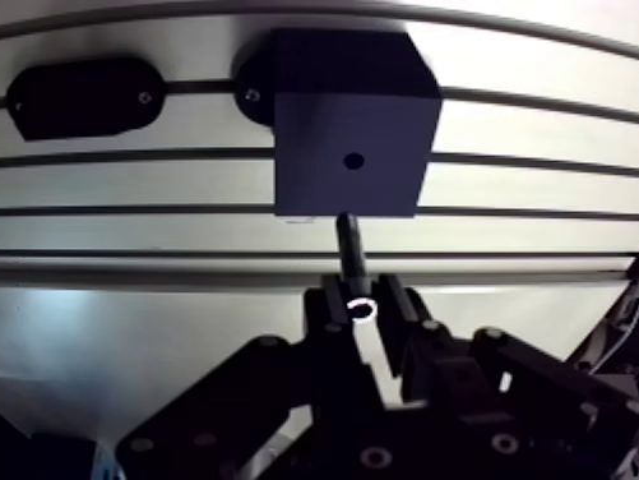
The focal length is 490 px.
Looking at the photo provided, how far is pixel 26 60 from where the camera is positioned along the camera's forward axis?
239mm

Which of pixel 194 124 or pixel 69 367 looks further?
pixel 69 367

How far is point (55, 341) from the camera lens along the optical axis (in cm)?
45.0

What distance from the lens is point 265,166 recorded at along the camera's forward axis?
1.043 feet

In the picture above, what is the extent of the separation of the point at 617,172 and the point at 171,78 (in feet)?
1.100

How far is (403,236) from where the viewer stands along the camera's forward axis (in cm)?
37.5

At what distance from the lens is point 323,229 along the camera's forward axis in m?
0.365

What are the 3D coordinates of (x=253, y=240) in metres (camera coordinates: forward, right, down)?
(0.369, -0.050, 0.000)

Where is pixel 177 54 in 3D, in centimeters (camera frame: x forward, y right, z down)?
(25.2, -7.8, -10.5)

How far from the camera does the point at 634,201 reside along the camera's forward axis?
358mm

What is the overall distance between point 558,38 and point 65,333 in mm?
491

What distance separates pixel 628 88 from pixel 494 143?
0.358 feet

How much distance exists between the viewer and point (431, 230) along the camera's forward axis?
372mm

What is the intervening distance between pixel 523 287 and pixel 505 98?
0.647ft

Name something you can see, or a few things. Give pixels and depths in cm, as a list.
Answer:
- dark blue block [350, 125]: 21.4 cm

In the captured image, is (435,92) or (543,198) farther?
(543,198)

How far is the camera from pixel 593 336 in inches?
19.65

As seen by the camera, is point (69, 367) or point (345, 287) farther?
point (69, 367)
